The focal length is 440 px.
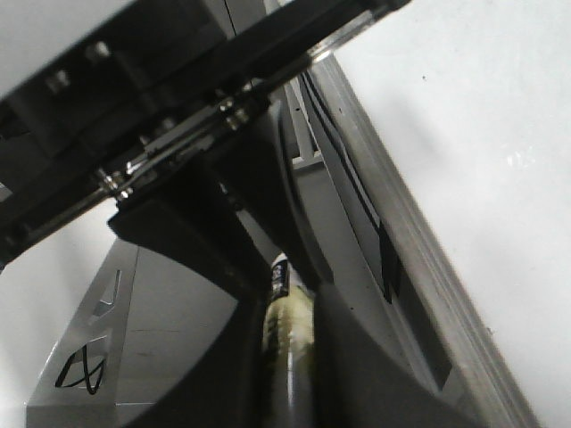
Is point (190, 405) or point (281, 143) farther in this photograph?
point (281, 143)

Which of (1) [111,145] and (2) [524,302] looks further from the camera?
(2) [524,302]

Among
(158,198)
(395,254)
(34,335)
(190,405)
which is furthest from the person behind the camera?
(34,335)

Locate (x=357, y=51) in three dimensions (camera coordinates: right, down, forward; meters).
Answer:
(0.043, -0.096, 0.273)

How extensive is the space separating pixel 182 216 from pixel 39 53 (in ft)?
0.242

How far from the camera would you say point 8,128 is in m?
0.134

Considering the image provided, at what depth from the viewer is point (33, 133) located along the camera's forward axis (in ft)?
0.422

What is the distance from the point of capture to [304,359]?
0.298 ft

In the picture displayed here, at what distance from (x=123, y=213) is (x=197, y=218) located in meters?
0.023

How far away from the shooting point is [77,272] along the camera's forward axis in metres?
0.414

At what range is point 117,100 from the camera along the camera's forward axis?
0.378 ft

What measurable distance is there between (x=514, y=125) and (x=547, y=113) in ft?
0.043

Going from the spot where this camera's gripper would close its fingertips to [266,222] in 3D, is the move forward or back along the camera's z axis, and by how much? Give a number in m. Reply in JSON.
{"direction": "forward", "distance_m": 0.028}

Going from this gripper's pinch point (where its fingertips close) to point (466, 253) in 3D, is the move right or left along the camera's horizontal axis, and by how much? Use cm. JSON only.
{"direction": "right", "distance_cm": 7.7}

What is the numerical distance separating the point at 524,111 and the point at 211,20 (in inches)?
5.44

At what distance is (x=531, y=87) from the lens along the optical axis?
0.185 meters

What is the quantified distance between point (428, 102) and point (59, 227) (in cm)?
17.7

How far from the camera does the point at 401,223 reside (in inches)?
8.45

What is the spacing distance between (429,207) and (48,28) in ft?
0.550

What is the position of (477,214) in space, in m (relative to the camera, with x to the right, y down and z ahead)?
(0.083, 0.004, 0.192)

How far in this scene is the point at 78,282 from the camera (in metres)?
0.418

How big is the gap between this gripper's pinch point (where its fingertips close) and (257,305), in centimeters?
1.9

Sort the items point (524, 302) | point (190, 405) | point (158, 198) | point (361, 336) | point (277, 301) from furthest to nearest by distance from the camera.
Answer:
point (524, 302)
point (158, 198)
point (277, 301)
point (361, 336)
point (190, 405)

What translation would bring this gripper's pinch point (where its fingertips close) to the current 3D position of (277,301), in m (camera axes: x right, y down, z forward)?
(-0.003, -0.008, -0.009)

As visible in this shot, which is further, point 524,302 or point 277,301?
point 524,302

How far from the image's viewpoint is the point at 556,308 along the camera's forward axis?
6.44 inches

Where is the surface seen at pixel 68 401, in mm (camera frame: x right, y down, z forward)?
(-222, 199, 444)
